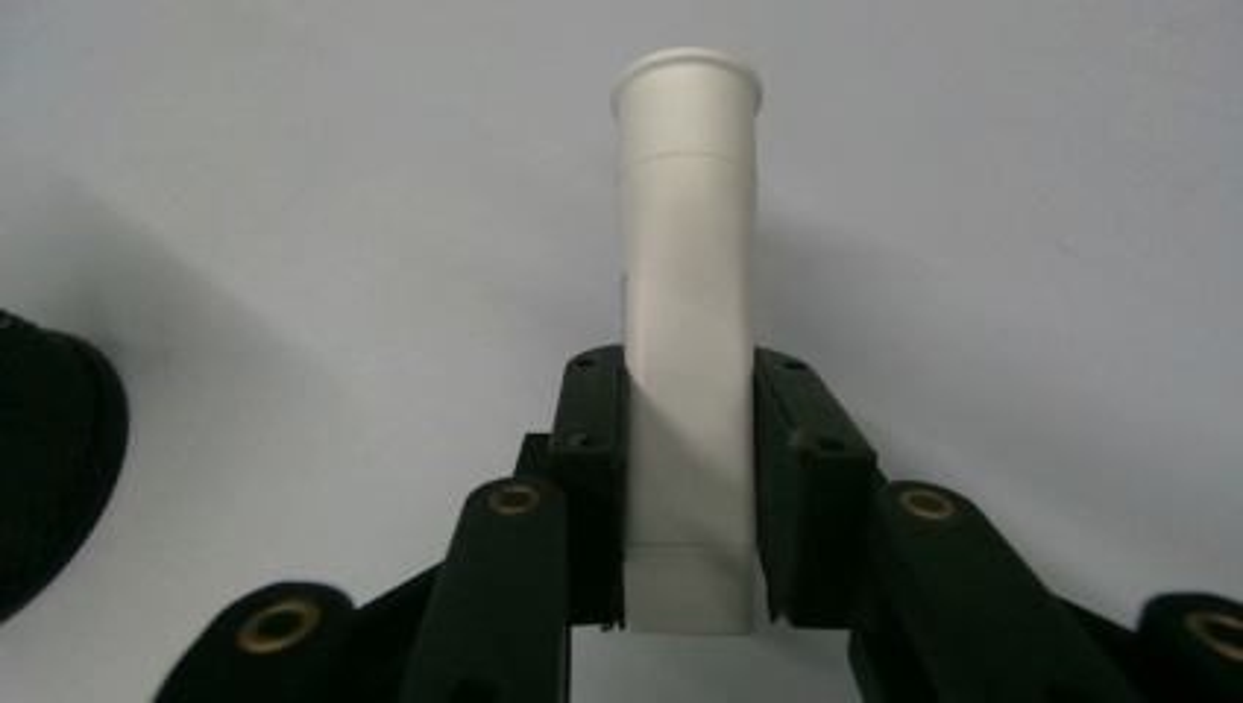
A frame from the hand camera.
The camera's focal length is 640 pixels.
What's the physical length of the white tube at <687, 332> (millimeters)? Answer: I'd say 83 mm.
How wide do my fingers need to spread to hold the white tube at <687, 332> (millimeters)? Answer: Looks like 18 mm.
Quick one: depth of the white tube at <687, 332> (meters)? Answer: Around 0.093 m.
